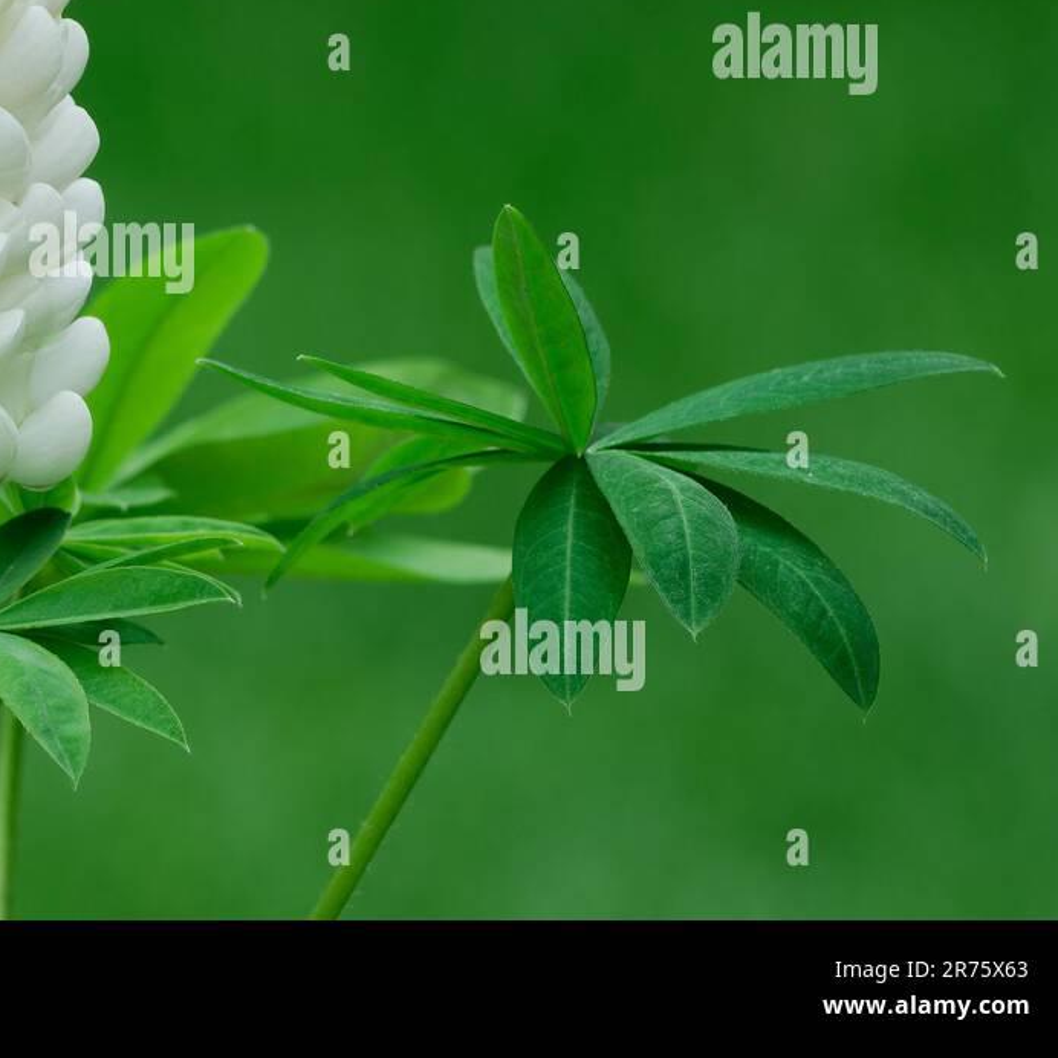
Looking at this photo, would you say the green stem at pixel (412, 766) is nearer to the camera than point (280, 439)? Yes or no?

yes

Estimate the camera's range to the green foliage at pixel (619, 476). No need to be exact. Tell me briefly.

43 cm or so.

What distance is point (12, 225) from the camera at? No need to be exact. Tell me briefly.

Around 42 cm.

